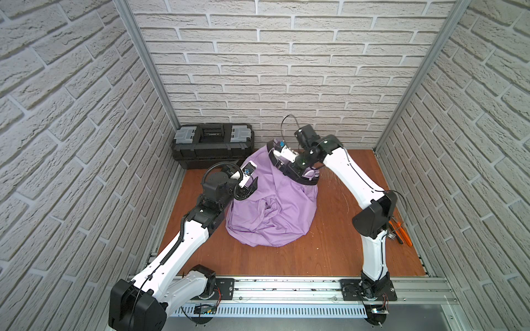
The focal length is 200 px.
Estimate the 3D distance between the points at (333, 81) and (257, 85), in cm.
36.3
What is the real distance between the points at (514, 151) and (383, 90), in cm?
56.1
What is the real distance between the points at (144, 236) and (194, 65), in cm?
78.8
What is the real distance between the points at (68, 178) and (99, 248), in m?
0.26
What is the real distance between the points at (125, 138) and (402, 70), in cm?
119.4
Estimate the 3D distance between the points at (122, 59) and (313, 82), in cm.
77.5
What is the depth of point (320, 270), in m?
0.81
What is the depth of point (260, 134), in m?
1.19
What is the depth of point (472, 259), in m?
0.68
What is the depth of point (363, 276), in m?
0.68
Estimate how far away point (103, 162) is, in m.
0.65
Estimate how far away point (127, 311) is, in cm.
41.4
